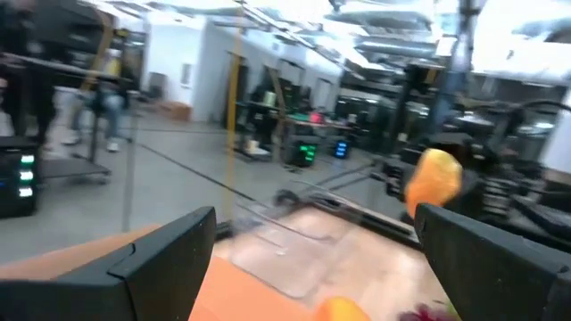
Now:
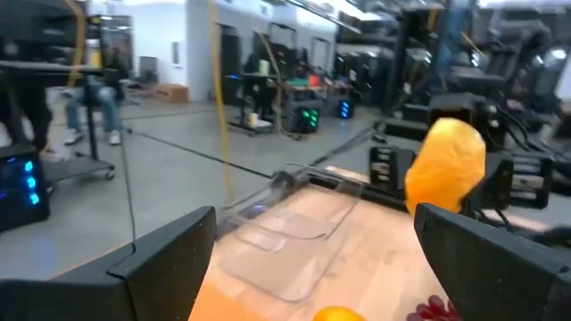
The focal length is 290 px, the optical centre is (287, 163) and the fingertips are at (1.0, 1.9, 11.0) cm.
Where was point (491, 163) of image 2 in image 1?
[468, 183]
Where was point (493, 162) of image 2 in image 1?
[471, 183]
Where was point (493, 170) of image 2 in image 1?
[470, 188]
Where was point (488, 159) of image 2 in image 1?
[465, 179]
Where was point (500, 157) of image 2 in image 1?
[476, 180]
